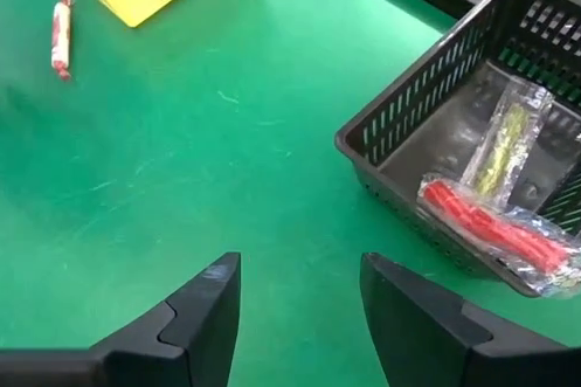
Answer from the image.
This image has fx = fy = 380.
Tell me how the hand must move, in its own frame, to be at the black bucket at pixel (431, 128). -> Go 0.088 meters to the right, 0.020 meters up and 0.146 meters forward.
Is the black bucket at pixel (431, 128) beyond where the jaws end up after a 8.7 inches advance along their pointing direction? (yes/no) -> No
